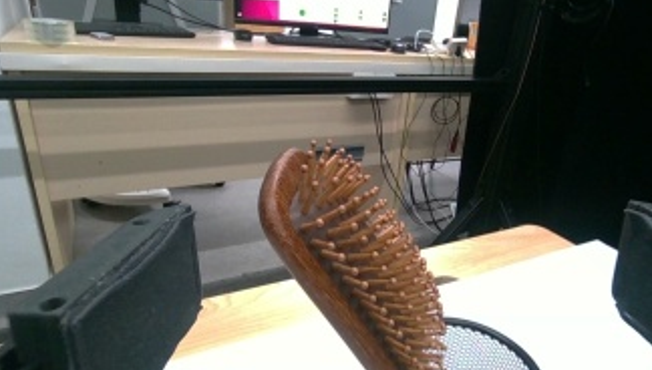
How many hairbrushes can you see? I can see one hairbrush.
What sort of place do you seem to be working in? It looks like an office or lab, with desks and computer equipment in the background.
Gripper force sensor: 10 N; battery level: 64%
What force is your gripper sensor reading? My gripper force sensor reads 10 N.
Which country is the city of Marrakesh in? Morocco
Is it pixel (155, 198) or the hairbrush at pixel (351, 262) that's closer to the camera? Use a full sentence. Between pixel (155, 198) and the hairbrush at pixel (351, 262), the one closer to the camera is the hairbrush at pixel (351, 262).
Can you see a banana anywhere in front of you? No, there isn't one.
